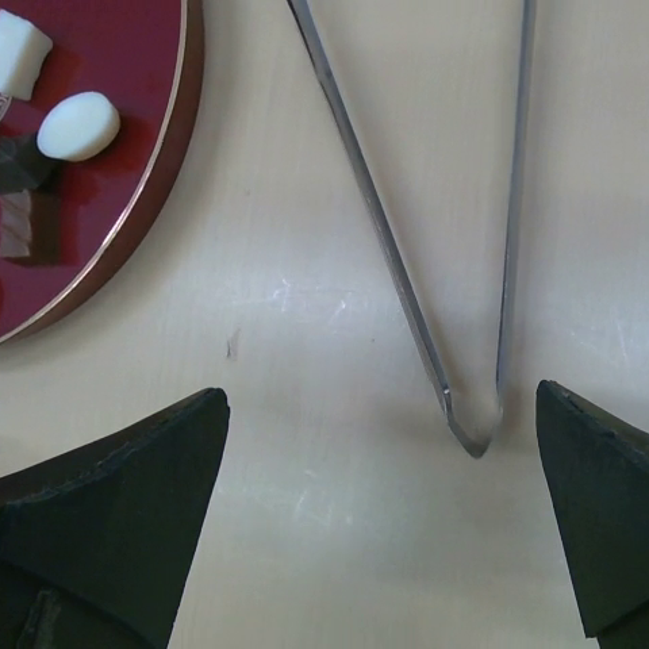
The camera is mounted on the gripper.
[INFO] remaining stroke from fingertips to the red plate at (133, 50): 18.8 centimetres
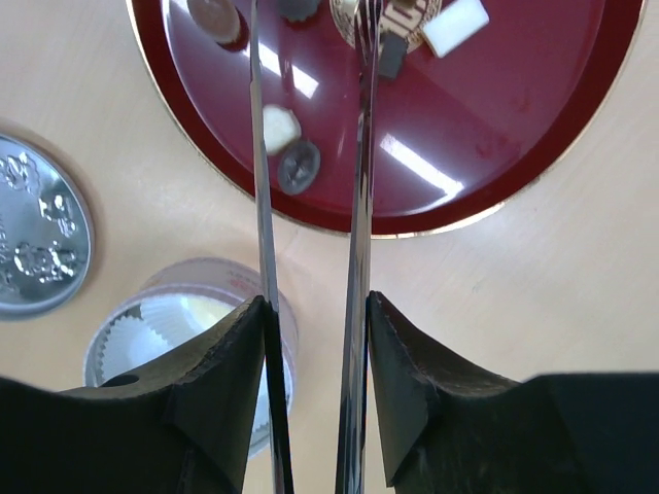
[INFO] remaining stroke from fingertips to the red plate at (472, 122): 16.2 centimetres
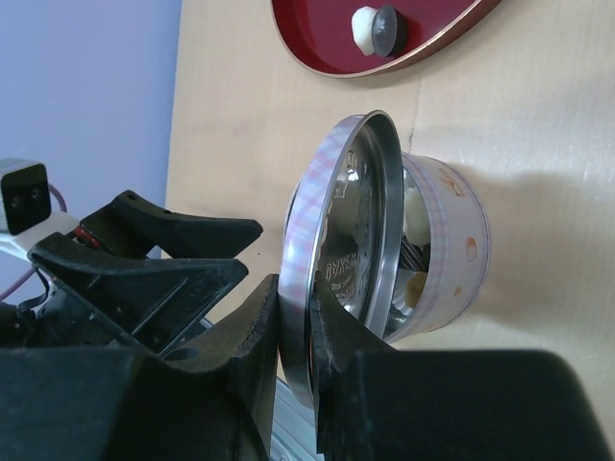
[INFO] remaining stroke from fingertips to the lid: 4.5 centimetres
